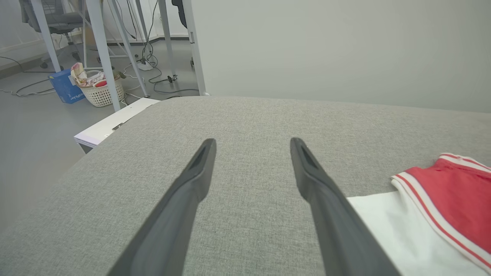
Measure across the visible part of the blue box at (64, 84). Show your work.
True size: about 20.9 cm
Edges: (58, 72), (74, 102)
Apparent size = sqrt((74 - 58)^2 + (102 - 72)^2) = 34 px
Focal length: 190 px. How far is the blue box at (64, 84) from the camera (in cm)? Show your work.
Depth = focal length * true size / apparent size = 190 * 20.9 / 34 = 116.8 cm
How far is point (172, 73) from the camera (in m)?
1.558
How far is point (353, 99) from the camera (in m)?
0.596
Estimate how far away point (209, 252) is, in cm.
16.5
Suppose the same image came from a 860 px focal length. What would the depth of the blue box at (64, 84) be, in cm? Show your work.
Depth = focal length * true size / apparent size = 860 * 20.9 / 34 = 528.6 cm
